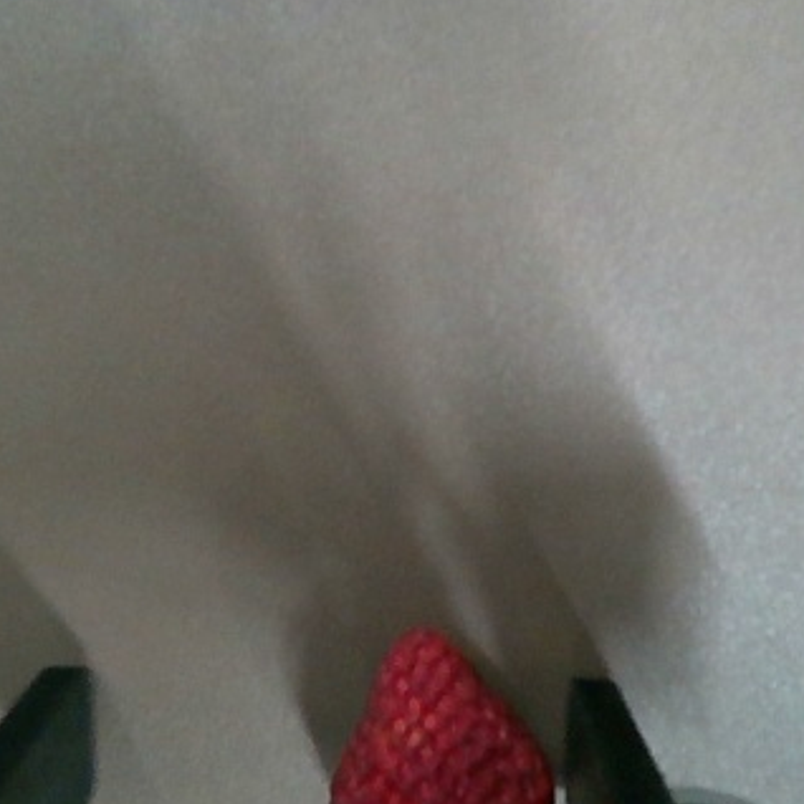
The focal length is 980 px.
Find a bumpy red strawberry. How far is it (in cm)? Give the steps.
Pixel: (441, 787)
Edges: (335, 779), (552, 779)
Apparent span = 552 - 335 = 217 px
Real span ≈ 3.1 cm
Depth = focal length × real span / apparent span = 980 × 3.1 / 217 = 14.0 cm
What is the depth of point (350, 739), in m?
0.144
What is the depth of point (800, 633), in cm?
14.3
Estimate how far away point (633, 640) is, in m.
0.144
